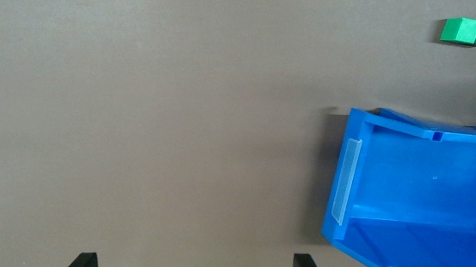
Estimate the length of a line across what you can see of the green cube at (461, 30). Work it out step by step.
Actual span ≈ 3.7 cm
Edges: (459, 43), (463, 18)
Span in pixels = sqrt((463 - 459)^2 + (43 - 18)^2) = 25 px
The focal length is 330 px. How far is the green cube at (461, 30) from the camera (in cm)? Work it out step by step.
Distance = focal length * actual span / span in pixels = 330 * 3.7 / 25 = 48.8 cm
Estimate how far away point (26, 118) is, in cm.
58.1
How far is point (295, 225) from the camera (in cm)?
65.3
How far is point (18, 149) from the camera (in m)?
0.599
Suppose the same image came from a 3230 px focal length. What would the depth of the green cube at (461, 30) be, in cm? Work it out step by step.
Distance = focal length * actual span / span in pixels = 3230 * 3.7 / 25 = 478.0 cm
